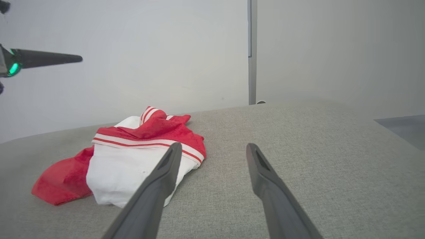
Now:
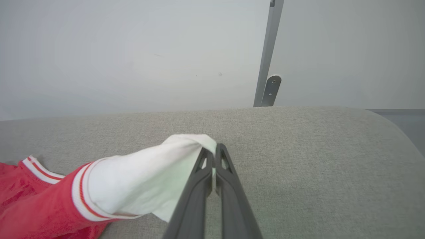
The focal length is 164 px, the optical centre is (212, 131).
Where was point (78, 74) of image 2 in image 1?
[117, 101]
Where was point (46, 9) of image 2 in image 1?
[110, 58]
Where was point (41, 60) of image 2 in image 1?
[92, 91]
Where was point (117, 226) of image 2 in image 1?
hidden
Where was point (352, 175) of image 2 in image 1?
[292, 116]
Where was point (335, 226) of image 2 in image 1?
[283, 130]
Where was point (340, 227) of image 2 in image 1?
[286, 130]
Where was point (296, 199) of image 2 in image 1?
[262, 124]
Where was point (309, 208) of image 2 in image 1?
[269, 126]
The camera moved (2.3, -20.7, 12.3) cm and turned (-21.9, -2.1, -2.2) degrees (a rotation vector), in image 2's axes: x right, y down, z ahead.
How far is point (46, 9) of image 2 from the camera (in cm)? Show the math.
Match in image 1: (110, 58)
Lens distortion: too large to triangulate
Depth ~ 31.5 cm
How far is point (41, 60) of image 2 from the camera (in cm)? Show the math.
Match in image 1: (92, 91)
Lens distortion: too large to triangulate
Depth ~ 40.9 cm
